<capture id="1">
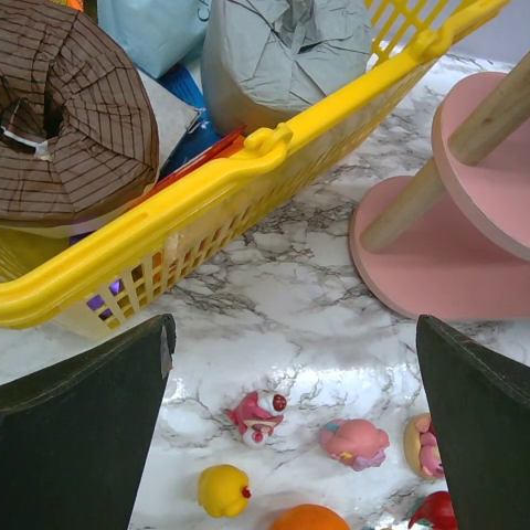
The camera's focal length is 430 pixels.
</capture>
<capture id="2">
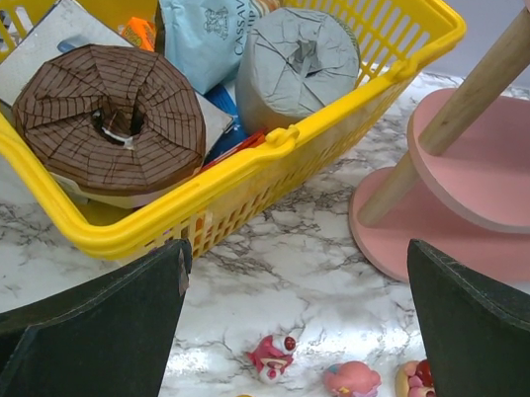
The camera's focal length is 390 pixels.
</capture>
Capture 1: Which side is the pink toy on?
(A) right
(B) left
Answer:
(A)
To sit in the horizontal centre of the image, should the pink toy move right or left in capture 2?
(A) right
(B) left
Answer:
(B)
